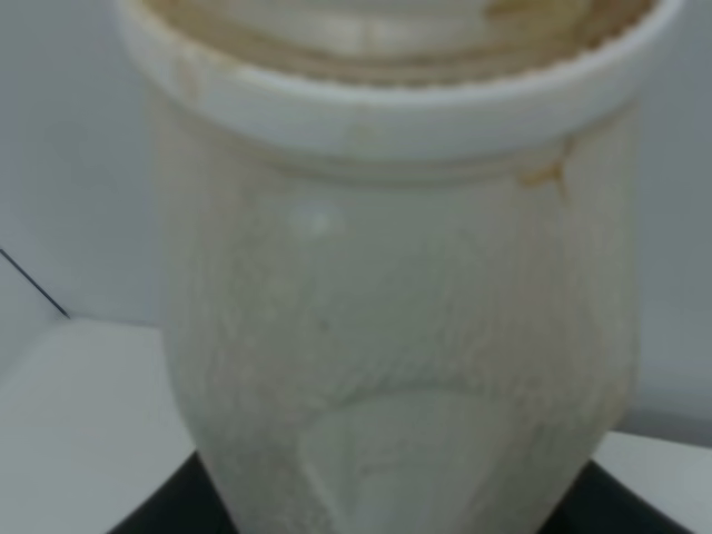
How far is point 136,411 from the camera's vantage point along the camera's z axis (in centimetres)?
53.8

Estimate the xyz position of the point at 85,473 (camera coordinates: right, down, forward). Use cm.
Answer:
(-20.1, 15.1, 50.4)

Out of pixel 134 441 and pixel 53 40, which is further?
pixel 134 441

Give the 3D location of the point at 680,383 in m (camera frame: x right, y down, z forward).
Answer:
(0.168, 0.060, 0.357)

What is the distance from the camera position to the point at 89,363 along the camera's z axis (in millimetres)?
619

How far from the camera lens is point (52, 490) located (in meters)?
0.502

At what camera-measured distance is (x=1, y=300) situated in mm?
652

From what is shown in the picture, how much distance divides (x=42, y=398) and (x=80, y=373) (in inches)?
1.45

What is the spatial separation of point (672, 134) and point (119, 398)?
0.461 meters

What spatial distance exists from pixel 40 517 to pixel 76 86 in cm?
30.6

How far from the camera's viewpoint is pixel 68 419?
0.558m

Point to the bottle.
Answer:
(401,289)

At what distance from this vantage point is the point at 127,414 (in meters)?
0.538

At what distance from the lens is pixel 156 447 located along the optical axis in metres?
0.495

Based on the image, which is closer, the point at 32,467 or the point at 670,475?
the point at 670,475

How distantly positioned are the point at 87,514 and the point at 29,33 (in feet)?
1.022

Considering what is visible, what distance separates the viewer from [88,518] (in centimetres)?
46.5
